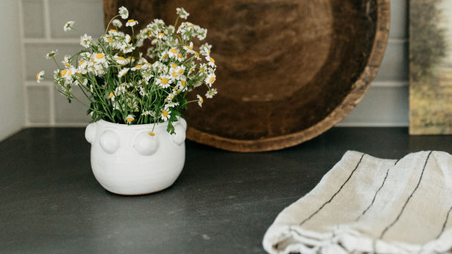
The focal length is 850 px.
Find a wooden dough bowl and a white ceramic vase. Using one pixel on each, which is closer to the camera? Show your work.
Wooden dough bowl: pixel (263, 4), depth ≈ 137.2 cm
White ceramic vase: pixel (136, 156), depth ≈ 108.4 cm
Depths: 108.4 < 137.2
Closer to the camera: white ceramic vase
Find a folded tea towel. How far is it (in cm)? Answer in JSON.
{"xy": [394, 213], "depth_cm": 97.9}
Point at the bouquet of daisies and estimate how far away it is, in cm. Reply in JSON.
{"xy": [138, 71], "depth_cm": 110.7}
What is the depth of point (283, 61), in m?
1.366
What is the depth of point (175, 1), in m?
1.355
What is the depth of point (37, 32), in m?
1.409
